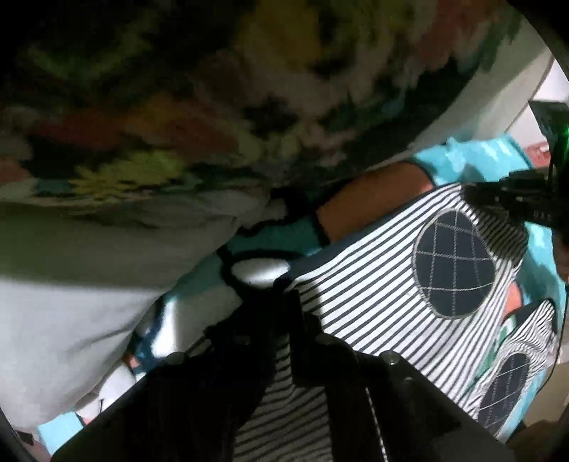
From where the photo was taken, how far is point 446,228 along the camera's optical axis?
0.468ft

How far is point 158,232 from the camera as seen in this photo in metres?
0.092

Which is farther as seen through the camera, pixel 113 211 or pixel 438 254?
pixel 438 254

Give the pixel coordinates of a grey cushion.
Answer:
(71,284)

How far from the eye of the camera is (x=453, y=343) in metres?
0.111

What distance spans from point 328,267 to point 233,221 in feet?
0.206

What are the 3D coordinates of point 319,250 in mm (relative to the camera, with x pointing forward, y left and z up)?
(136, -24, -7)

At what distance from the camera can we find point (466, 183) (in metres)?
0.164

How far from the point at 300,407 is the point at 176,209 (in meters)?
0.127

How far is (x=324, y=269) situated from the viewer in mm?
128

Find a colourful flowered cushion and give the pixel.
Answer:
(178, 107)

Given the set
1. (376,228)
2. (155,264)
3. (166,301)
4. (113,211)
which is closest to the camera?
(113,211)

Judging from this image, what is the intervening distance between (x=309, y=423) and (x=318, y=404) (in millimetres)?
15

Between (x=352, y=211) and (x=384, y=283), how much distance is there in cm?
5.5

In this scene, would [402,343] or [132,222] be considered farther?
[402,343]

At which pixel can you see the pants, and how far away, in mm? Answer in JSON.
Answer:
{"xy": [373, 291], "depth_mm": 125}

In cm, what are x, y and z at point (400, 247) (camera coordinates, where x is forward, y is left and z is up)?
(13.5, -8.1, -0.6)

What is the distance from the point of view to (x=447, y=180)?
0.571 ft

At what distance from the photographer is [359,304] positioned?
0.122m

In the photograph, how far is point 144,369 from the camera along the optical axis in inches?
3.99
